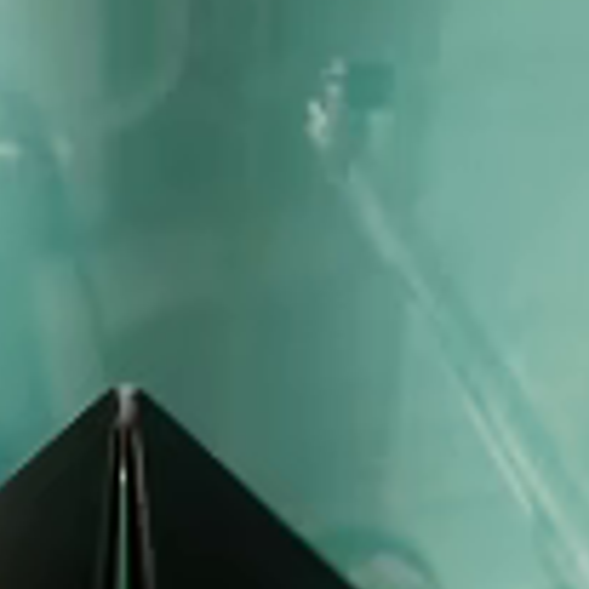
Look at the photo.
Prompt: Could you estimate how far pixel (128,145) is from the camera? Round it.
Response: 32 centimetres

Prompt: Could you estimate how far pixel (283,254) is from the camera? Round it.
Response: 35 centimetres

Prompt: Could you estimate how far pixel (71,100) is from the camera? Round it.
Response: 31 centimetres

